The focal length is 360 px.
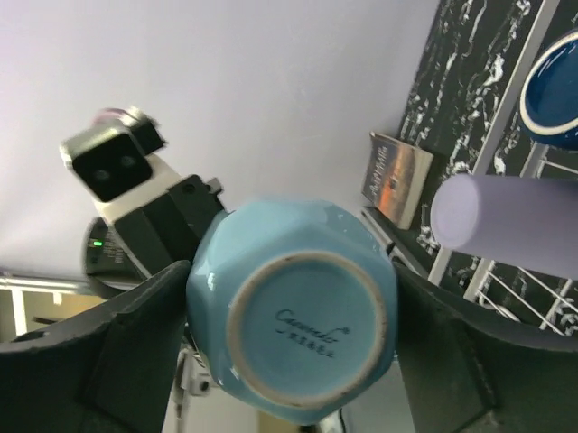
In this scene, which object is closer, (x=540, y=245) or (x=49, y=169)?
(x=540, y=245)

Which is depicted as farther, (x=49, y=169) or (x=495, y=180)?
(x=49, y=169)

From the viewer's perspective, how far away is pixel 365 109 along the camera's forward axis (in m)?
0.771

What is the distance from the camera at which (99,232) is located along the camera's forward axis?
0.947 feet

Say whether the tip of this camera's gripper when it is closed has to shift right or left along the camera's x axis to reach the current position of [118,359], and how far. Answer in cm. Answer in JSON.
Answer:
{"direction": "left", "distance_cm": 4.0}

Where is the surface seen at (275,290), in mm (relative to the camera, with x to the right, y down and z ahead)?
(-5, 20, 101)

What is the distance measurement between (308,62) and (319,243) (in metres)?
0.694

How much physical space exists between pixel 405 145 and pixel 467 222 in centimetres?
43.5

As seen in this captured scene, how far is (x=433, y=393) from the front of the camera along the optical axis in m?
0.100

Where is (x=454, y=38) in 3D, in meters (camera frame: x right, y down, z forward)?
(0.276, -0.310, 0.596)

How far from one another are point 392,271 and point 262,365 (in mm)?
50

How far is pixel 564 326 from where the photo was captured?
35.2cm

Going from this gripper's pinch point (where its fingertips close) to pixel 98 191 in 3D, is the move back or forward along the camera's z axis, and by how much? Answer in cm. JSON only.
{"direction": "forward", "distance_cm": 7.7}

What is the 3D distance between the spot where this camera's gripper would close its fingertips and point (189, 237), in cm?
9.6

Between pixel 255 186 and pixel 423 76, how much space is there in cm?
41.7

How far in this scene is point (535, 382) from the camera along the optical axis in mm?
58

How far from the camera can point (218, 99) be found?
2.368 ft

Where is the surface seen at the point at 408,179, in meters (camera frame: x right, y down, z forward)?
(0.211, -0.075, 0.643)

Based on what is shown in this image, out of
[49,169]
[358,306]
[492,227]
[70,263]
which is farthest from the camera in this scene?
[70,263]

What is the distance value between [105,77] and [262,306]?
73.7 cm

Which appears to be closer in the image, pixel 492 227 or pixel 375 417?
pixel 492 227

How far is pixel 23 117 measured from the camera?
68.6 cm

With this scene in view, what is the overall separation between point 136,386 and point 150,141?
0.180 m

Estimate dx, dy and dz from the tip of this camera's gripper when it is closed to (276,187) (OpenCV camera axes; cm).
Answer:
(-3.5, -9.7, 67.5)

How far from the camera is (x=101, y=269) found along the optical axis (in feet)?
0.934

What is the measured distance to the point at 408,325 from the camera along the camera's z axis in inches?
4.70

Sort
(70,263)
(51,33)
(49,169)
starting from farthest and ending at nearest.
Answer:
(70,263) > (49,169) > (51,33)
